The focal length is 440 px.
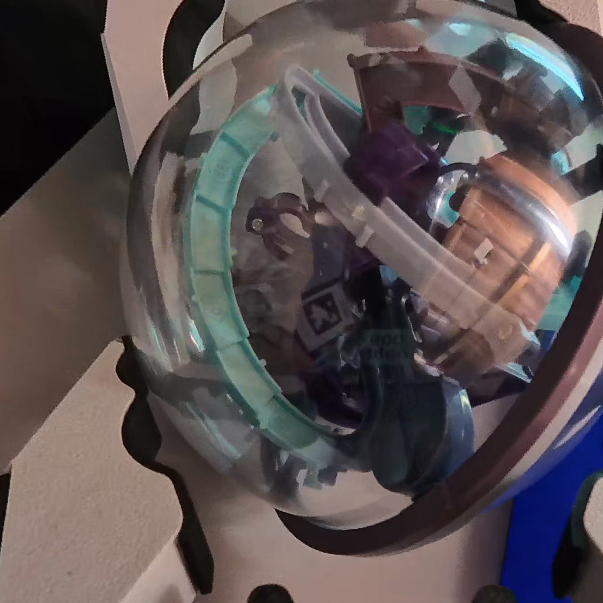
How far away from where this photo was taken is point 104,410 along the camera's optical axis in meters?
0.10

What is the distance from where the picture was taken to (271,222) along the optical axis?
0.10m

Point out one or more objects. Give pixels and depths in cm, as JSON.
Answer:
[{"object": "maze ball", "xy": [385, 265], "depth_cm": 8.6}, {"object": "blue box", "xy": [538, 542], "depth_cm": 23.1}]

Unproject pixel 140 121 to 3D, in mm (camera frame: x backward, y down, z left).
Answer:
(-155, -53, 46)

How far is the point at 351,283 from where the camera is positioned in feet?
0.29

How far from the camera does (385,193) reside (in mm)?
90

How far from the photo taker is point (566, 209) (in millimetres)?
80

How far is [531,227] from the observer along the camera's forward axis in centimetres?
8.0

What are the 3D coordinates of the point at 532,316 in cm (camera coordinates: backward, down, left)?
(-7.6, 0.3, -4.4)

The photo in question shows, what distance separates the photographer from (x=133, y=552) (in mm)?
67

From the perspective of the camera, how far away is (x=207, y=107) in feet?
0.37
